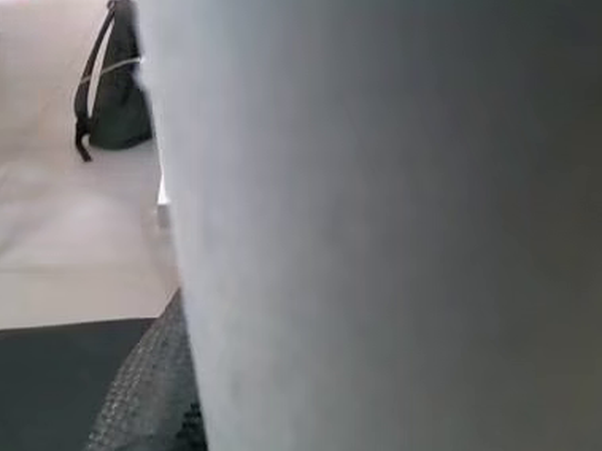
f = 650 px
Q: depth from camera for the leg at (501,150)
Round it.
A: 5 cm
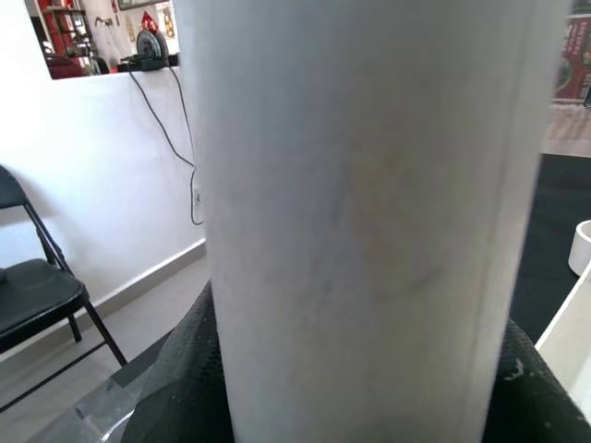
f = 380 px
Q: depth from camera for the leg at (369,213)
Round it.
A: 5 cm
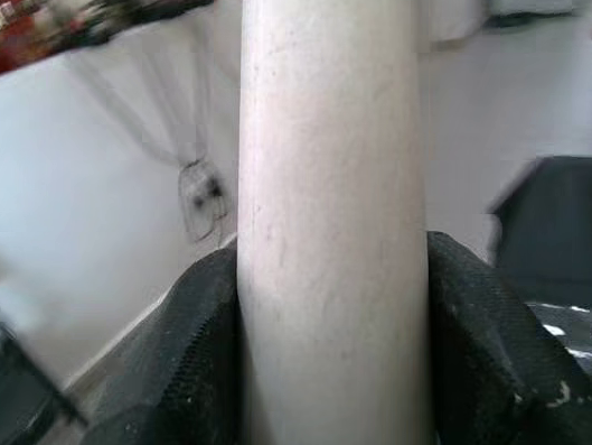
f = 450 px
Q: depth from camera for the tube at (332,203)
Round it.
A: 7 cm
